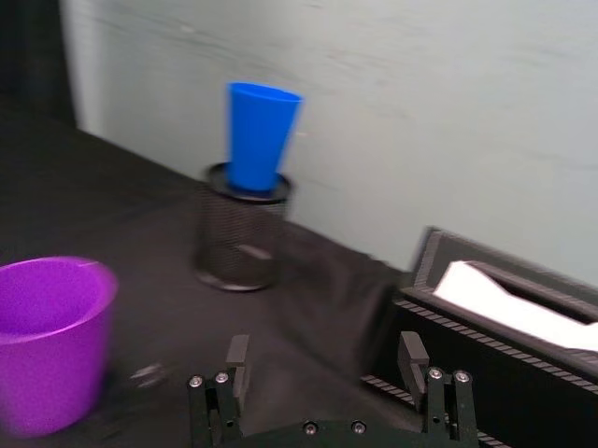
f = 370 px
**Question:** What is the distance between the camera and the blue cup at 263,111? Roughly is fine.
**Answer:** 28cm

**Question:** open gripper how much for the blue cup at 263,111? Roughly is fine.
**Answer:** 5cm

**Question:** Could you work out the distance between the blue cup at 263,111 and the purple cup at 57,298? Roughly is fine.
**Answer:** 19cm

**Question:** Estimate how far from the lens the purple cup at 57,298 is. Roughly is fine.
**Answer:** 21cm

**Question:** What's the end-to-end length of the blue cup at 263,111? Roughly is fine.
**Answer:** 10cm

